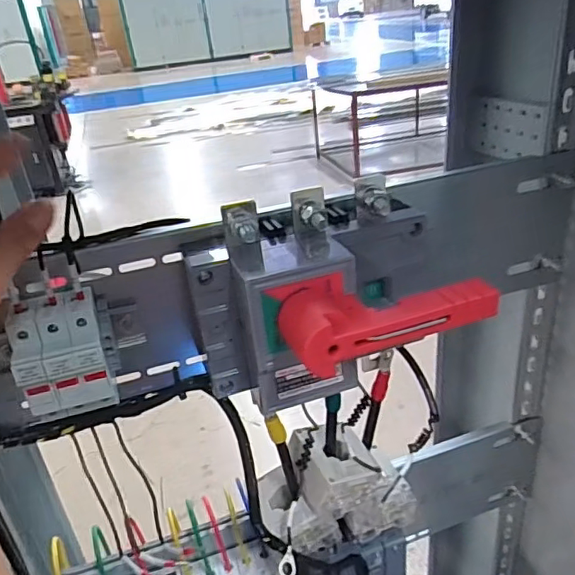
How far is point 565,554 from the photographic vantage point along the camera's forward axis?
0.645 meters

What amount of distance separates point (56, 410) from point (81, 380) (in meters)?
0.035

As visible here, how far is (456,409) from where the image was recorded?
0.799 metres

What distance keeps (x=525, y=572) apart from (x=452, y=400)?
254mm

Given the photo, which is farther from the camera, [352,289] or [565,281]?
[565,281]

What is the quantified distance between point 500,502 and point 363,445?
0.292m

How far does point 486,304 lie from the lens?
350 mm

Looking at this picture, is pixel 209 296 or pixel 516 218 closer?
pixel 209 296

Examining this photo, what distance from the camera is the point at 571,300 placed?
0.562 metres

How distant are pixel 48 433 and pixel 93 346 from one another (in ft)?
0.390

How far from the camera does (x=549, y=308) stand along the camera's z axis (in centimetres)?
57.2

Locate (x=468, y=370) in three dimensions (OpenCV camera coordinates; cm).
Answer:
(25.5, 11.9, 76.4)

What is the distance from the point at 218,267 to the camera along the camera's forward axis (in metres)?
0.378

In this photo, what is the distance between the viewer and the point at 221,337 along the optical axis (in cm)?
39.7

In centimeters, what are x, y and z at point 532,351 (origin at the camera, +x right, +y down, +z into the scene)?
(26.5, 7.0, 58.6)

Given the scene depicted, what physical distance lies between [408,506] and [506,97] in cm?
41.9

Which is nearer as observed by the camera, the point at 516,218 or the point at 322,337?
the point at 322,337

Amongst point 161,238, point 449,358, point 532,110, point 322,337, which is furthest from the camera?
point 449,358

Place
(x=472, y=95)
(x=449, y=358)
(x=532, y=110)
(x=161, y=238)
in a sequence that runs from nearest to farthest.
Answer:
(x=161, y=238)
(x=532, y=110)
(x=472, y=95)
(x=449, y=358)

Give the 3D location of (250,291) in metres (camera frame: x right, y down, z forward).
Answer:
(-0.023, 0.003, 0.347)

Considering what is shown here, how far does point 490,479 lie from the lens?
2.155 feet

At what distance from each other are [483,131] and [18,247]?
48.9cm

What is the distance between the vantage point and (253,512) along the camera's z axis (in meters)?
0.447
